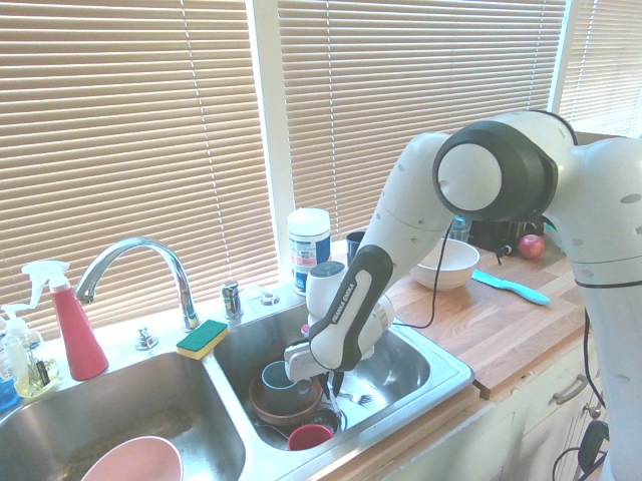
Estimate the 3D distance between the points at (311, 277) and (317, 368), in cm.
22.2
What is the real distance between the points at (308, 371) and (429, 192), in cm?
49.2
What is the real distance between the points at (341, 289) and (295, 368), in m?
0.289
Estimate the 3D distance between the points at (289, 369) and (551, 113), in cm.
63.5
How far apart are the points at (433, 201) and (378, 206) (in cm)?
9.0
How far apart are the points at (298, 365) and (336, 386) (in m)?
0.134
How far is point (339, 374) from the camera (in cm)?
88.4
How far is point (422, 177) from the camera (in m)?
0.515
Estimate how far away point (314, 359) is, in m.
0.831
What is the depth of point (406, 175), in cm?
53.0
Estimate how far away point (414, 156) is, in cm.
51.9
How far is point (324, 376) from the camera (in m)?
0.869
